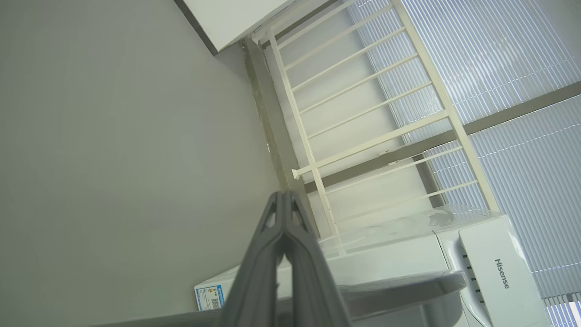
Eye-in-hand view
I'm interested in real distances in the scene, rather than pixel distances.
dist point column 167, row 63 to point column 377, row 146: 110 cm.
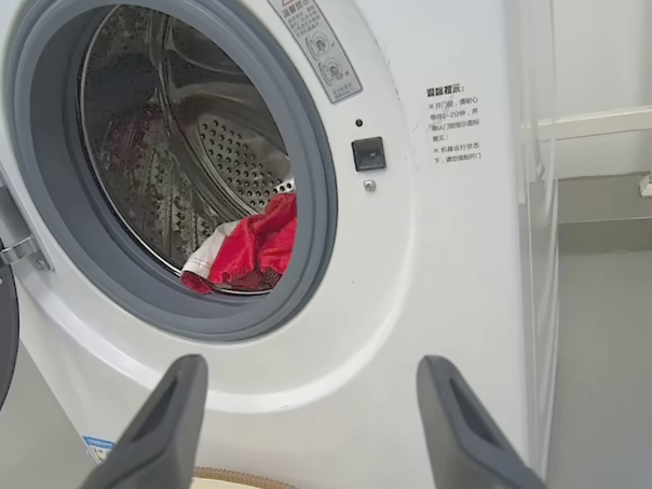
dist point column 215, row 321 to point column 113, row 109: 29 cm.
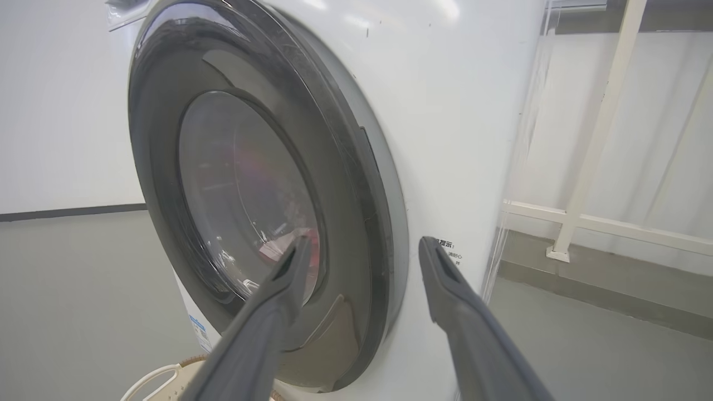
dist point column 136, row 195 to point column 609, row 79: 185 cm.
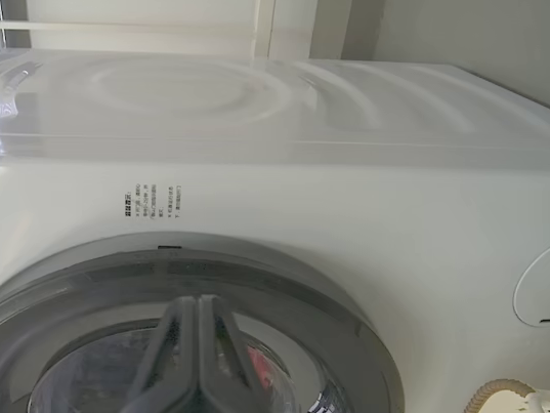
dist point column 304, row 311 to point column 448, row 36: 58 cm.
